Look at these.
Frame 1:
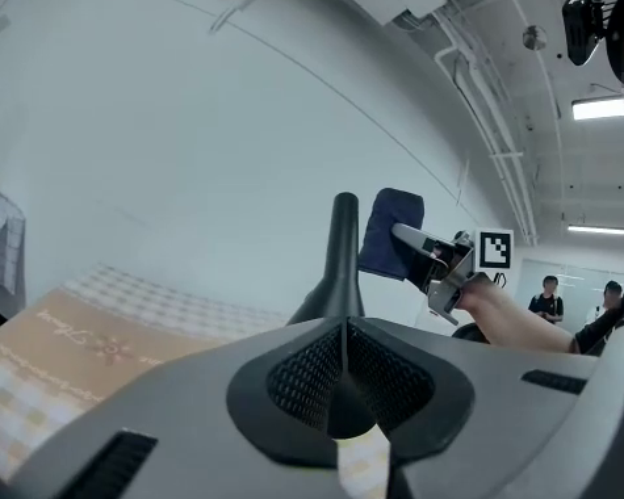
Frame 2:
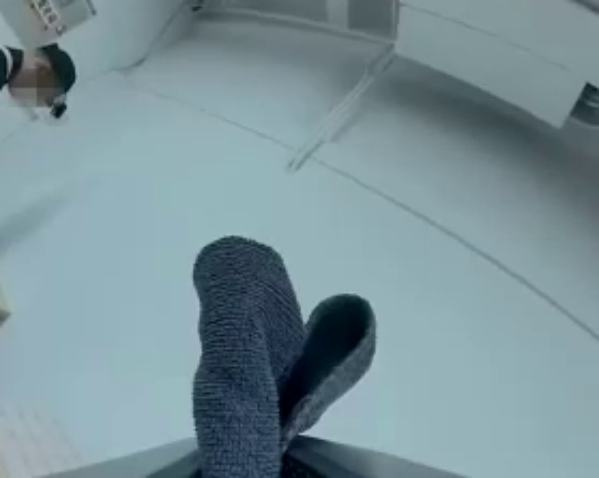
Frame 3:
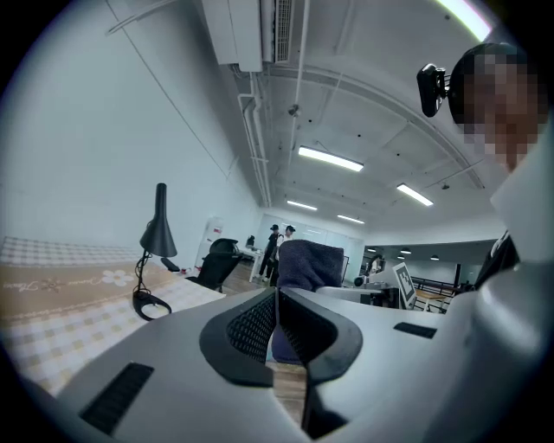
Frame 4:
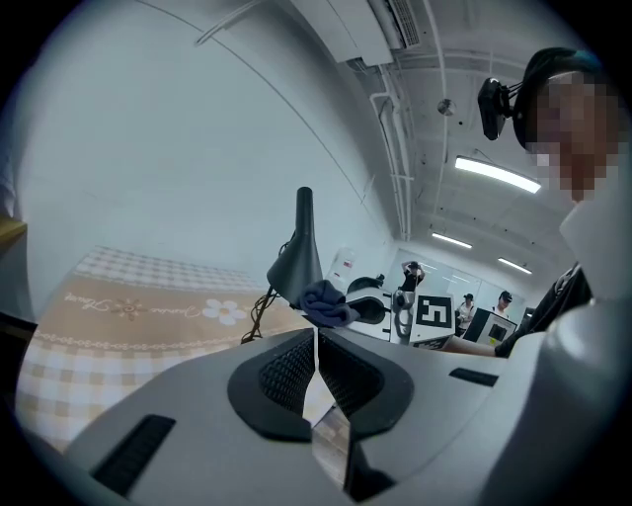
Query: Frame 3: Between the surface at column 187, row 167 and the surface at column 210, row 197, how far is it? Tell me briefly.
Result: It comes to 74.1 centimeters.
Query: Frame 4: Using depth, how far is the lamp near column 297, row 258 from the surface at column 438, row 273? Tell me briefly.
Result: Around 499.8 centimeters.
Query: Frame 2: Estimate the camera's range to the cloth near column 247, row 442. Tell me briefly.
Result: 7.1 centimeters or so.
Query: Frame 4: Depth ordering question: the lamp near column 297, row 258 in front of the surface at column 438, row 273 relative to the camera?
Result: Yes.
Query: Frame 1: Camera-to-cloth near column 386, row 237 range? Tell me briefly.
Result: Its depth is about 30.1 centimeters.
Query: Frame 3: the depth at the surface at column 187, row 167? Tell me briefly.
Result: That's 133.5 centimeters.
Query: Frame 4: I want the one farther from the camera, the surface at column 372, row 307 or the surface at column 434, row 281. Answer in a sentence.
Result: The surface at column 434, row 281 is the more distant one.
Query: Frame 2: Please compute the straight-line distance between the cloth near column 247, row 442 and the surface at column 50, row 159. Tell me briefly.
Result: Roughly 240.0 centimeters in a straight line.
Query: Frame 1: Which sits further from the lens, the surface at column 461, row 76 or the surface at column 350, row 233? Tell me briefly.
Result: The surface at column 461, row 76 lies farther out.
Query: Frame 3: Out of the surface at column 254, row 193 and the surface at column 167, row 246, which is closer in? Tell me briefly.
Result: The surface at column 167, row 246.
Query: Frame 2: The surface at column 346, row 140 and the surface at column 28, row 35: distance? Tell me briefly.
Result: Close to 232.2 centimeters.
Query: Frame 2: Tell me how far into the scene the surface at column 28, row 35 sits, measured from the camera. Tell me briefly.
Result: Around 165.5 centimeters.
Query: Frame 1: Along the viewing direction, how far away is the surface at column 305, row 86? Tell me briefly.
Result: 98.2 centimeters or so.
